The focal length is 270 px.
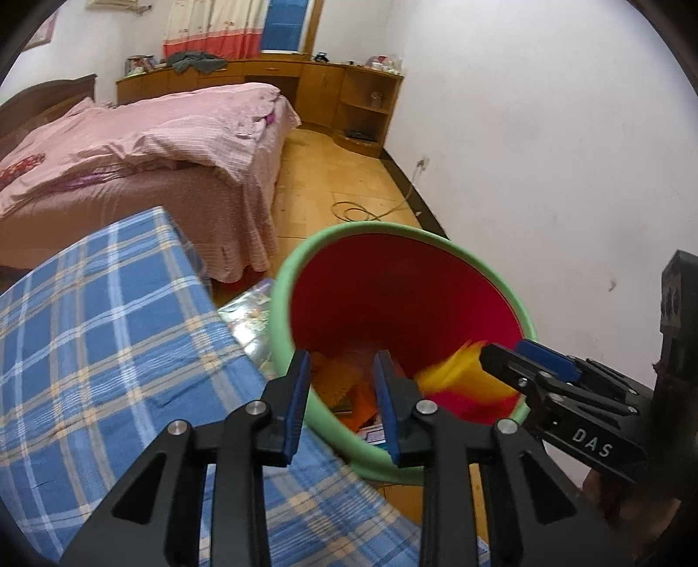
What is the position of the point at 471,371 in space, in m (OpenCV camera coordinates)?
(0.091, 0.060, 0.173)

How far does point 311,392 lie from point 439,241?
21.6 centimetres

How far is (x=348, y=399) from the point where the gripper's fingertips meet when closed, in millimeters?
266

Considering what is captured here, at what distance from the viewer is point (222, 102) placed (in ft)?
3.10

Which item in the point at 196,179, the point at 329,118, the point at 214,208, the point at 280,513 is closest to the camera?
the point at 280,513

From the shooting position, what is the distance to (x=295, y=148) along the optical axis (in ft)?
6.64

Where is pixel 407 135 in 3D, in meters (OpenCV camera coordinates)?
(0.429, -1.069, 1.625)

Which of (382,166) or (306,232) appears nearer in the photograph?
(306,232)

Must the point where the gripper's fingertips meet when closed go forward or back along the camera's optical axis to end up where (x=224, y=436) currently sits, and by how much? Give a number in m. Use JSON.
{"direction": "back", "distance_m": 0.069}

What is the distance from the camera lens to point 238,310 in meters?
0.46

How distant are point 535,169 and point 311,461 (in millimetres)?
980

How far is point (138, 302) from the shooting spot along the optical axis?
0.602 feet

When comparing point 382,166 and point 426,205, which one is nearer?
point 426,205

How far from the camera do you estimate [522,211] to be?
74.9cm

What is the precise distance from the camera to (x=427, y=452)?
0.209ft

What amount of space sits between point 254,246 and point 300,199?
809mm

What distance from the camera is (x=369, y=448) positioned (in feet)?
0.46

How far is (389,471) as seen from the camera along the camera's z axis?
0.14 metres

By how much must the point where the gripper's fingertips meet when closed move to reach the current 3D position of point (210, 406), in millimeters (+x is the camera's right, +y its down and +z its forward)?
(-87, 41, 15)

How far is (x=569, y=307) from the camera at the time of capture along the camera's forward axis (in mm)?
567

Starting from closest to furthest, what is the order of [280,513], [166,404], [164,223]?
[280,513] < [166,404] < [164,223]

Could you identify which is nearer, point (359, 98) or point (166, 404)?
point (166, 404)

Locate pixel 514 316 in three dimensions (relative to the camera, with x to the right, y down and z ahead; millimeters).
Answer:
(174, 29, 237)

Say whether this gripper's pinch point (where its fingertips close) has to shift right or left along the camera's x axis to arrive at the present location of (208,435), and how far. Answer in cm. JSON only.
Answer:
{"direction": "left", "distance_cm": 4.2}

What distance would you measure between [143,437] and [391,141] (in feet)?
7.38

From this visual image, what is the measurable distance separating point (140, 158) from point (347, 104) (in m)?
2.15

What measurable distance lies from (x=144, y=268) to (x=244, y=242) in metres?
0.53
